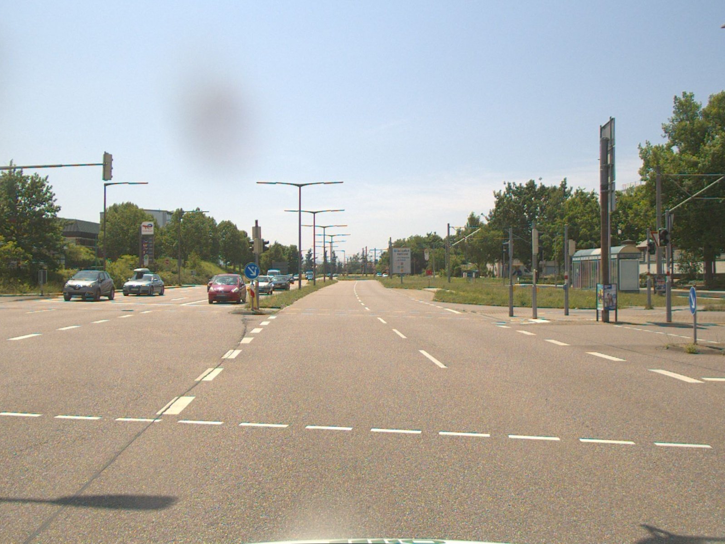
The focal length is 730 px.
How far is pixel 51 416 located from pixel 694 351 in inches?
518

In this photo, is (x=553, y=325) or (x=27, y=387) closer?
(x=27, y=387)

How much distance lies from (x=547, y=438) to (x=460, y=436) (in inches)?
32.6

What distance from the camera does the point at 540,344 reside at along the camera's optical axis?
675 inches

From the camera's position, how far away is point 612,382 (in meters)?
10.9

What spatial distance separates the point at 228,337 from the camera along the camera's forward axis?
18.2 meters

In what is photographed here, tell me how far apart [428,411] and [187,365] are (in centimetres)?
545

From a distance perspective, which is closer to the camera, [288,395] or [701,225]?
[288,395]

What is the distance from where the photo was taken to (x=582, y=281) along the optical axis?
52765 millimetres

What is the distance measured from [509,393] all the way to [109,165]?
27.2 m

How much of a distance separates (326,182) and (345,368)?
50974 mm

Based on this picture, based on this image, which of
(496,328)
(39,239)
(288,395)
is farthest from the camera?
(39,239)

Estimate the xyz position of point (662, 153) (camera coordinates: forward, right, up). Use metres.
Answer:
(62.81, 25.59, 9.60)

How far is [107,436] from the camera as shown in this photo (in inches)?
272

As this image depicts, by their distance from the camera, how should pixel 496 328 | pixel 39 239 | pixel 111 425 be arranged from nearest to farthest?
pixel 111 425 → pixel 496 328 → pixel 39 239

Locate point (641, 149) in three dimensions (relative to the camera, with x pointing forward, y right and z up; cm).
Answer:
(6259, 2368, 992)

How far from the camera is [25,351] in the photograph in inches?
559

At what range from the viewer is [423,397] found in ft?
30.9

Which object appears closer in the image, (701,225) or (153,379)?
(153,379)

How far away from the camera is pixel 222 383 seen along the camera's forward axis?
10.4 m

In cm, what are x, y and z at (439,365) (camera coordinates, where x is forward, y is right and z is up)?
(1278, 134, -155)

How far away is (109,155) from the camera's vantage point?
32678 mm

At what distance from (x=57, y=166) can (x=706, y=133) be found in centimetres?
5175
